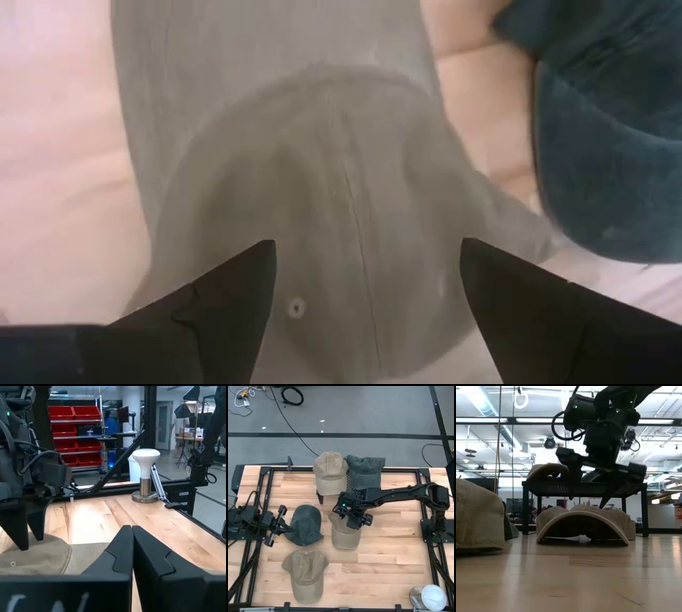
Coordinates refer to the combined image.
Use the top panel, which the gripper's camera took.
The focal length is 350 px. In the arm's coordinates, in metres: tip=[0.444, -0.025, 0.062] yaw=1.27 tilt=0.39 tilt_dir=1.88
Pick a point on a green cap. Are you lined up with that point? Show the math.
Green cap: at (612, 127)
Spot straight below the gripper: (359, 245)
Gap right in the picture: about 0.157 m
Gap up in the picture: about 0.044 m
Picture right, in the arm's axes = (cos(yaw), sin(yaw)) = (cos(1.27), sin(1.27)) = (0.296, 0.955)
Picture up, in the arm's axes = (-sin(yaw), cos(yaw)) = (-0.955, 0.296)
Move = gap right * picture right + gap up * picture up = 0.157 * (0.296, 0.955) + 0.044 * (-0.955, 0.296) = (0.004, 0.163) m
Target = tip + move = (0.444, -0.025) + (0.004, 0.163) = (0.448, 0.138) m
Distance to move = sqrt(0.004^2 + 0.163^2) = 0.163 m
Lined up (within 0.02 m)? 0.163 >= 0.02, so no
